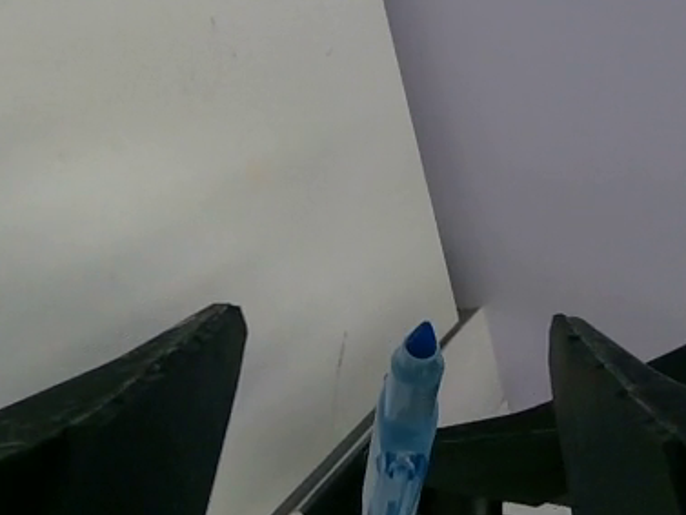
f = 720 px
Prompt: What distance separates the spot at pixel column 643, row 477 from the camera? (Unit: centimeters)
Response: 8.4 centimeters

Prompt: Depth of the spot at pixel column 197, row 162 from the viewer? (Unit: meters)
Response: 0.531 meters

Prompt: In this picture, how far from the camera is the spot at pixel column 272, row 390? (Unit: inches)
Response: 22.8 inches

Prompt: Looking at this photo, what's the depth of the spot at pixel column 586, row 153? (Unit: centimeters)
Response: 74.4 centimeters

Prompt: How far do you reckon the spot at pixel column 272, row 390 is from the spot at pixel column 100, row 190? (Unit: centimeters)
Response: 20.9 centimeters

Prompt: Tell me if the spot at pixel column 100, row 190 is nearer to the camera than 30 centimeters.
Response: no

